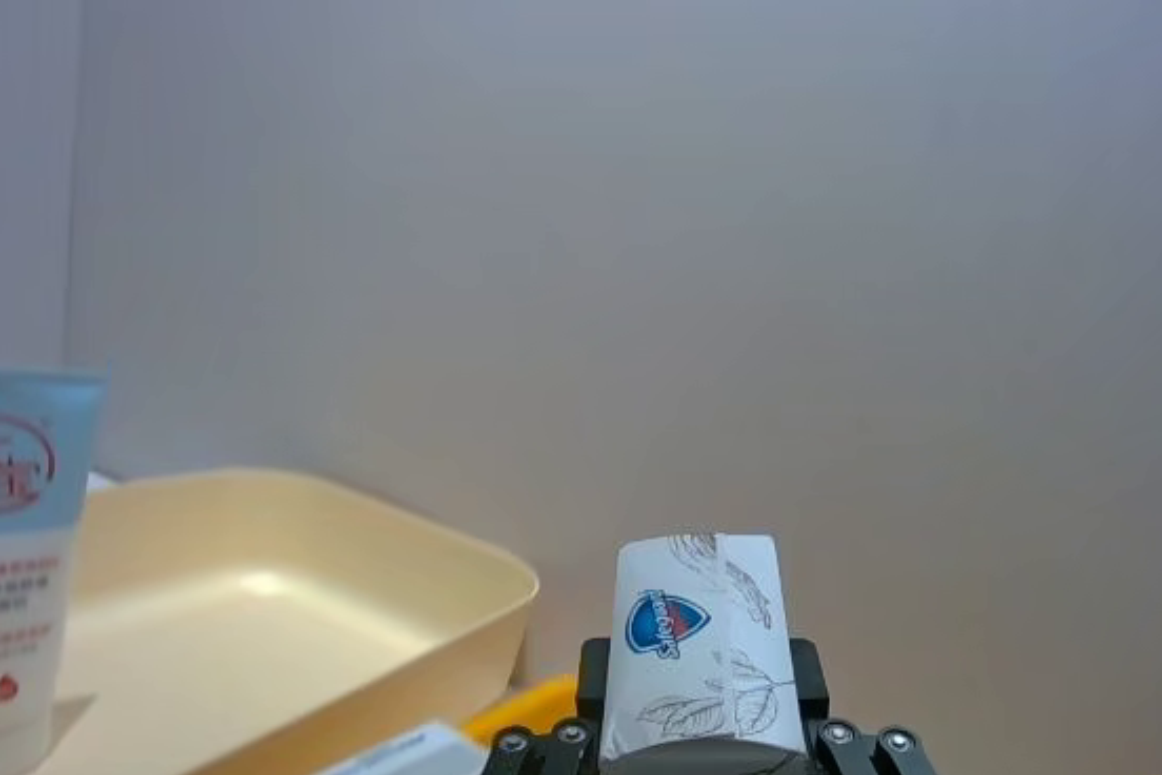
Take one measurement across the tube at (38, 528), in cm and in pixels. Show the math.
Real size ≈ 17.2 cm
Edge pixels: (38, 373), (38, 763)
Apparent size = 763 − 373 = 390 px
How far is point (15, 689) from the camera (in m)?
0.34
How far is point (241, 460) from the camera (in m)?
0.64
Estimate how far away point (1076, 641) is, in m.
0.39
